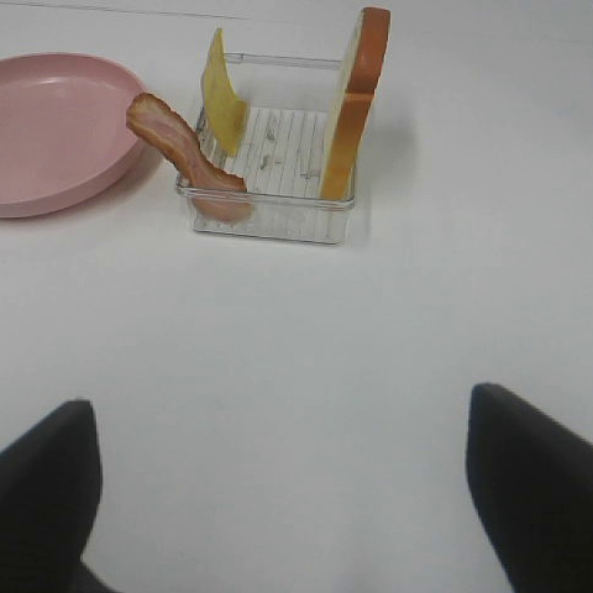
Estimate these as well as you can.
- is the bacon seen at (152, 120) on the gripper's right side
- No
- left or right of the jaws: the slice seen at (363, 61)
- Right
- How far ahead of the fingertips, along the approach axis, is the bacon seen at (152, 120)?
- 35.7 cm
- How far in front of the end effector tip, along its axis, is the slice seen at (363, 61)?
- 34.8 cm
